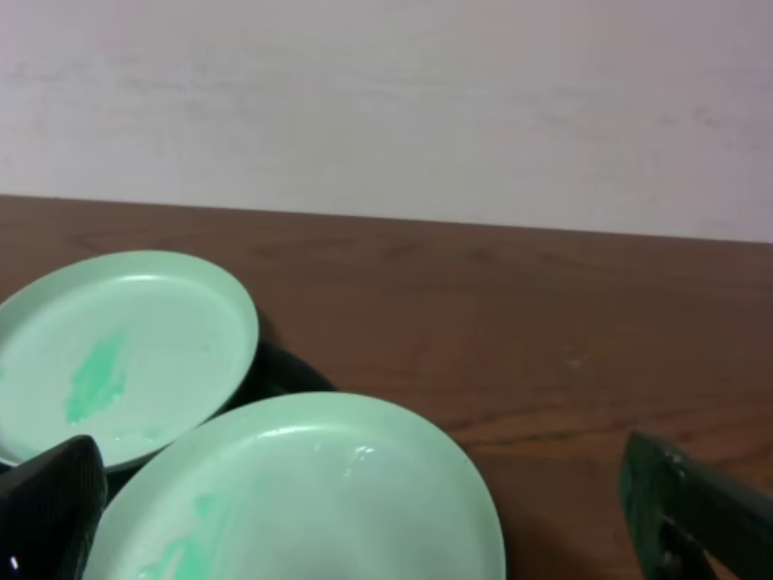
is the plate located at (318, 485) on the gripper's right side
no
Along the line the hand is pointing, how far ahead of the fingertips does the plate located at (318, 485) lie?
roughly 5.2 inches
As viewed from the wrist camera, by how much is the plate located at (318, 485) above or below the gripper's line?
5.4 inches down
